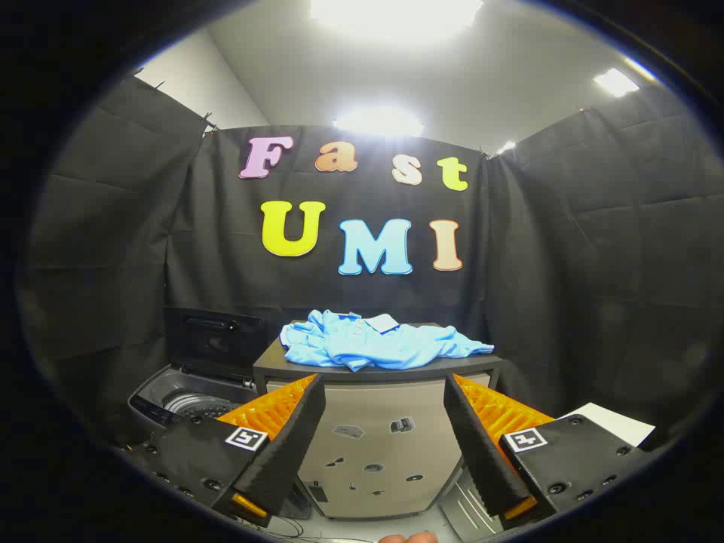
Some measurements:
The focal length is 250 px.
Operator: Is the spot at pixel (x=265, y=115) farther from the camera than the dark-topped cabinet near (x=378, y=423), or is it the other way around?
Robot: spot at pixel (x=265, y=115)
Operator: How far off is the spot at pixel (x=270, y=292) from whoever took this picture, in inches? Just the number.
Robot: 44.7
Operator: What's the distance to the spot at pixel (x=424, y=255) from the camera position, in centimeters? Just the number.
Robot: 120.5
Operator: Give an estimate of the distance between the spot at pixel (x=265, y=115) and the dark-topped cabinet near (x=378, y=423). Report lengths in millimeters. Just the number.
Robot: 2158
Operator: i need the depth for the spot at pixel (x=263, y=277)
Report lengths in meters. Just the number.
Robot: 1.140
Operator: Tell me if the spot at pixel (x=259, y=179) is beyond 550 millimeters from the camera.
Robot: yes
